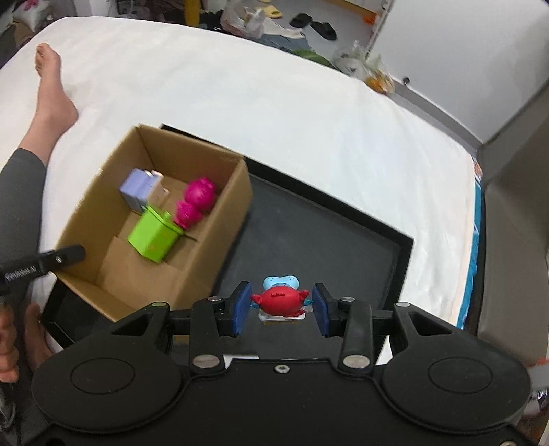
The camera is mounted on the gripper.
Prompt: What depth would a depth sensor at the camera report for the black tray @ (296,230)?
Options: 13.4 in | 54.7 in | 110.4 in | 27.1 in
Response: 13.4 in

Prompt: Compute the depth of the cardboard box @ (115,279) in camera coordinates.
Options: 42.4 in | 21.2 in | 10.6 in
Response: 10.6 in

